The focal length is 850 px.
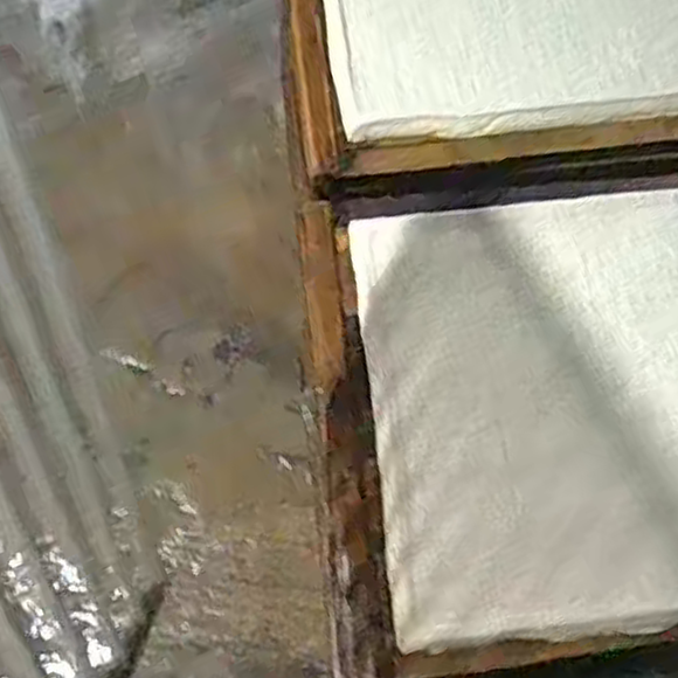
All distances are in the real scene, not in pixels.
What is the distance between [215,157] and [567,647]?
1.10 metres

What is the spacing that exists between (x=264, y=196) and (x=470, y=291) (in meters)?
0.72

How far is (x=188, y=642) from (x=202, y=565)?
0.12m

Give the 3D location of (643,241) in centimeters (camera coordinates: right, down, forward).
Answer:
(34.2, -10.9, 94.3)

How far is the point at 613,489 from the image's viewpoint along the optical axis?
0.85 metres

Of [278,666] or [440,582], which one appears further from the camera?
[278,666]

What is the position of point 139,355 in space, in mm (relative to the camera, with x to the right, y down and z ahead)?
(-333, 30, 1442)

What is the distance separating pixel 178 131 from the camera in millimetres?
1613

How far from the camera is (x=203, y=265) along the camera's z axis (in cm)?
152.3

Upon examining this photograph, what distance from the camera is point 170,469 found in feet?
4.66

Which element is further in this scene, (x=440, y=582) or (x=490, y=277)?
(x=490, y=277)

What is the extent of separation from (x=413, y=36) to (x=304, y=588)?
0.84 meters

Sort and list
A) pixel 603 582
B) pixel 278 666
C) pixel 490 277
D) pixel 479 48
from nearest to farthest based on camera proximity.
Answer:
1. pixel 603 582
2. pixel 490 277
3. pixel 479 48
4. pixel 278 666

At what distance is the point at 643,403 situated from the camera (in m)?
0.87

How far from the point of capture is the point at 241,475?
1437 mm

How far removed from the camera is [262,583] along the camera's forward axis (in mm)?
1358

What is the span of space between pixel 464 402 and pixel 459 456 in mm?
57

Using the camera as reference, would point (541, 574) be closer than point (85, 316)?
Yes

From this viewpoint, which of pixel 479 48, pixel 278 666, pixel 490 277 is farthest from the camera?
pixel 278 666

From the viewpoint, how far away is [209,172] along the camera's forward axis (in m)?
1.59

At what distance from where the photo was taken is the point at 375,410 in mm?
883

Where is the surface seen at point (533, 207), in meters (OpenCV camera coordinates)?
(0.225, -0.151, 0.977)

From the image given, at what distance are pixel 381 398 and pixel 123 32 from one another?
3.856ft
